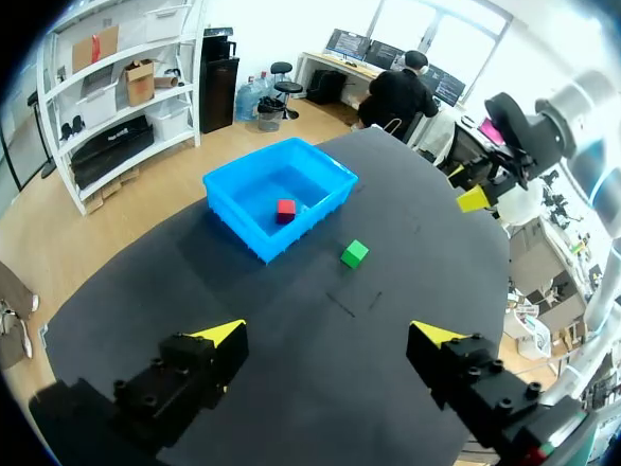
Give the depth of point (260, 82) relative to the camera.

179 centimetres

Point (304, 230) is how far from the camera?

37 centimetres

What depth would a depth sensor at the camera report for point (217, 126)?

176 centimetres

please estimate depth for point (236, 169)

36 centimetres

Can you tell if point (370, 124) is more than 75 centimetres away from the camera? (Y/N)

Y

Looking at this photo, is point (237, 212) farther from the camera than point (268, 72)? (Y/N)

N

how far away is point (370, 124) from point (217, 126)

138 centimetres

